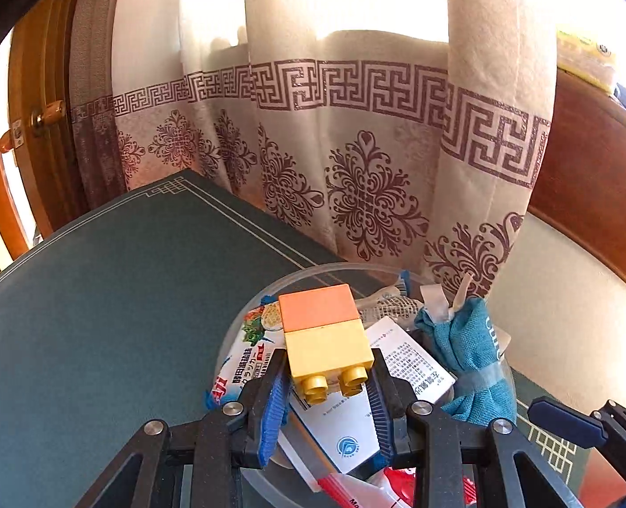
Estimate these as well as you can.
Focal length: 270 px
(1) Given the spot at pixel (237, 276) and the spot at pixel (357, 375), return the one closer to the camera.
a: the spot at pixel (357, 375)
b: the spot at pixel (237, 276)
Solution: a
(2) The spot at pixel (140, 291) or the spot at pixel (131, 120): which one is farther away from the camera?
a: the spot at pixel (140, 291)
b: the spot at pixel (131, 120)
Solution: b
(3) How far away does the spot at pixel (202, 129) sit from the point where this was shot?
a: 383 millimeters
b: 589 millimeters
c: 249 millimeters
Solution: a
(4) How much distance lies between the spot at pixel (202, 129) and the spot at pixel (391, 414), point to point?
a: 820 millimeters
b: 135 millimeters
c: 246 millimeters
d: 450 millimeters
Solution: d
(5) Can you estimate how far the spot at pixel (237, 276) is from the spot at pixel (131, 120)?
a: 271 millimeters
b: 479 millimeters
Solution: b
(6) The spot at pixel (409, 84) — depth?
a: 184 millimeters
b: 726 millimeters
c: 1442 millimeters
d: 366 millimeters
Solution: a
